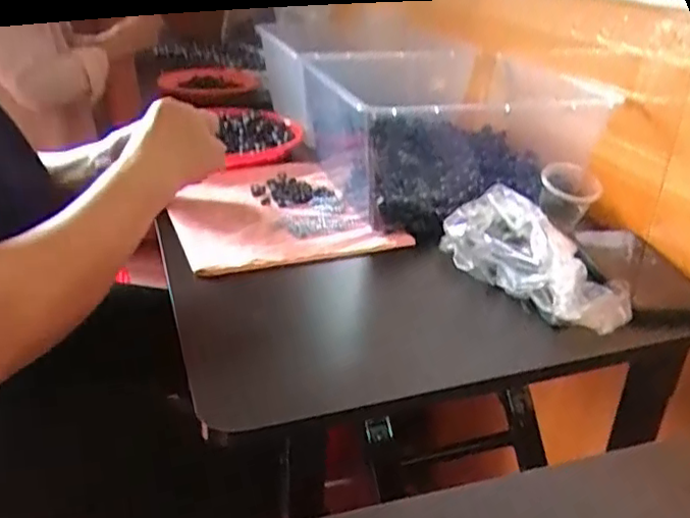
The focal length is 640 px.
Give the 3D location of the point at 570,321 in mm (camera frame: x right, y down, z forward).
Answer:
(193, 54, 551)

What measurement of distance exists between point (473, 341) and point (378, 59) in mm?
459

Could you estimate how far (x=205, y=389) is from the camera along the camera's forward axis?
0.558m

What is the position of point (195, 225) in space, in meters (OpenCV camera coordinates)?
(-0.170, -0.038, 0.731)

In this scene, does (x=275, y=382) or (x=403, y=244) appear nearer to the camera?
(x=275, y=382)

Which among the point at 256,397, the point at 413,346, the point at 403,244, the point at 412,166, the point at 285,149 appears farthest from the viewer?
the point at 285,149

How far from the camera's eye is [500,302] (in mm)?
642

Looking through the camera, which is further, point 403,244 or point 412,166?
point 412,166

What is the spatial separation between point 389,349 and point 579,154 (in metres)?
0.379

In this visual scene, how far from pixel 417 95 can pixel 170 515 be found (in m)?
0.687

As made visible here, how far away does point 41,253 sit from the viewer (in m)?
0.519

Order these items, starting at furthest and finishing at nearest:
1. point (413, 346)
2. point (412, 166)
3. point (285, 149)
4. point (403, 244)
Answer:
1. point (285, 149)
2. point (412, 166)
3. point (403, 244)
4. point (413, 346)

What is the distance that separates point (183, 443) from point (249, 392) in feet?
0.326

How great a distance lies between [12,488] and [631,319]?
1.942 feet

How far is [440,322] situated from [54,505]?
418 mm

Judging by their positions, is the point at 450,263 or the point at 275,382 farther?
the point at 450,263

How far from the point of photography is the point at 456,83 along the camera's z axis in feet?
3.324

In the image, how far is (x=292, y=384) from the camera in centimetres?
54.3

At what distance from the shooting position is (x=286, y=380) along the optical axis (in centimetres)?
54.5

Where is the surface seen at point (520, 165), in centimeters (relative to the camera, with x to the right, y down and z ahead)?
(22.4, -11.9, 82.4)

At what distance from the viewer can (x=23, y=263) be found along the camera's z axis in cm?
50.8

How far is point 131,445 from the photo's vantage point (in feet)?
1.924

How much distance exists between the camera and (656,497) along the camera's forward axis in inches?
15.35
